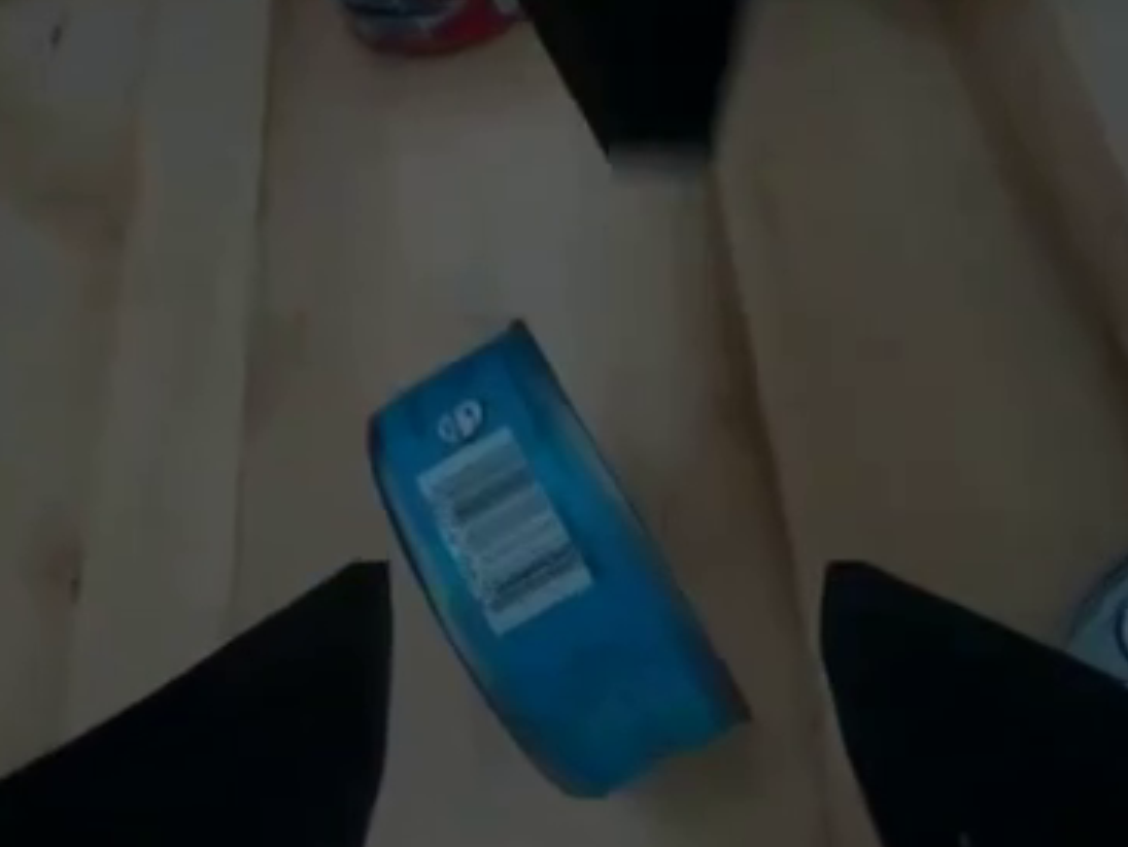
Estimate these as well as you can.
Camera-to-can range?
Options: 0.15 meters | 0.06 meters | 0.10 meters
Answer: 0.15 meters
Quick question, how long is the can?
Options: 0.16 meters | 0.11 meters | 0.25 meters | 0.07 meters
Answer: 0.07 meters
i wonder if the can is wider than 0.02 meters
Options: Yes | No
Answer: Yes
